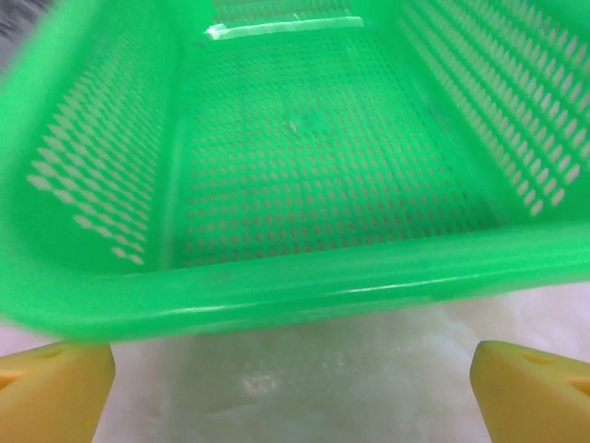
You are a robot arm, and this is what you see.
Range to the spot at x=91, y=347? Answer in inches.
Maybe 3.4 in.

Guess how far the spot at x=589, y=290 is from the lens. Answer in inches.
It's roughly 7.2 in from the lens.

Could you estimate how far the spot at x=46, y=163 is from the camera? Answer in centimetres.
I'd estimate 14.9 cm.

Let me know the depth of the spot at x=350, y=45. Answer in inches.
I'd say 13.2 in.

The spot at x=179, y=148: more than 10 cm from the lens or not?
Yes

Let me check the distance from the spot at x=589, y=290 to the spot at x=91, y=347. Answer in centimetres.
Approximately 22.1 cm.

